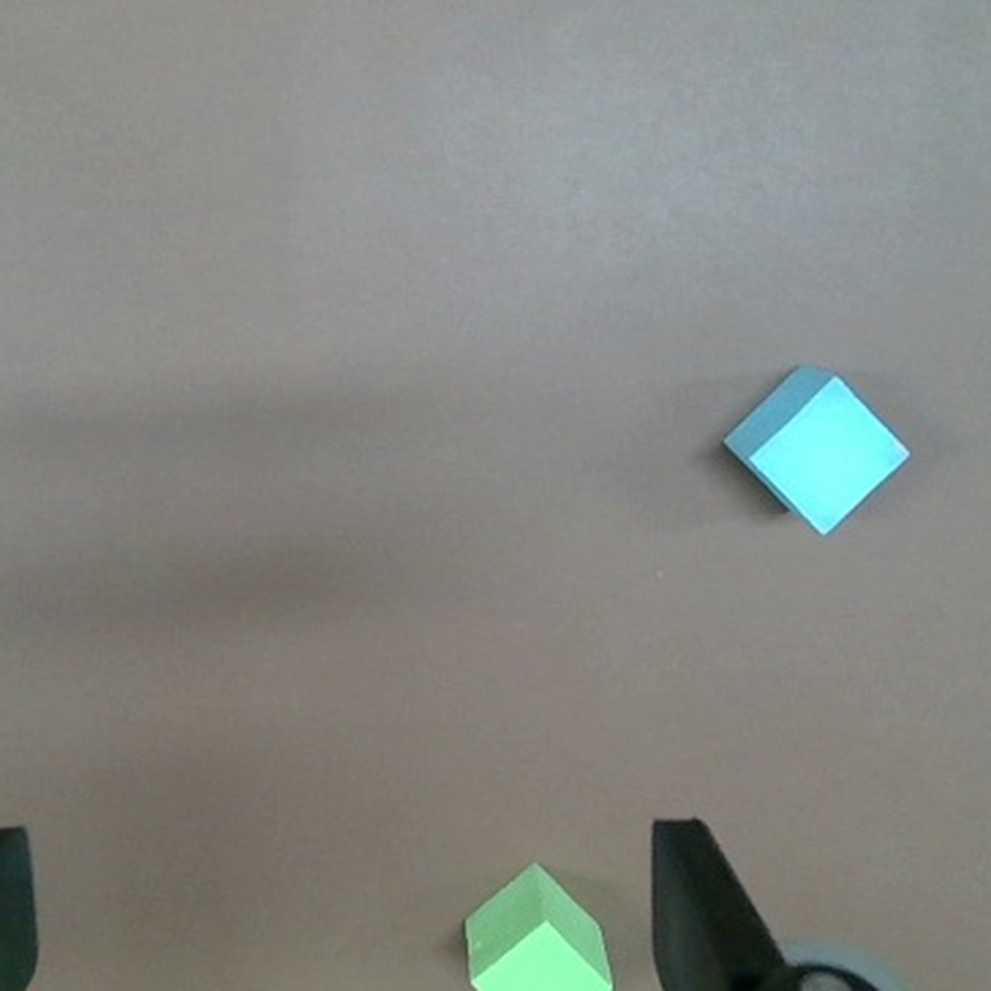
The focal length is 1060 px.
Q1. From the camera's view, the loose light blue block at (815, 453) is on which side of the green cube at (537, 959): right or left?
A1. right

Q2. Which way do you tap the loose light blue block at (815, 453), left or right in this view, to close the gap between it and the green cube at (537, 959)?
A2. left

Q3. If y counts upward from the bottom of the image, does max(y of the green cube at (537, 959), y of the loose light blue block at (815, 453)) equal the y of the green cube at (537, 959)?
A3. no

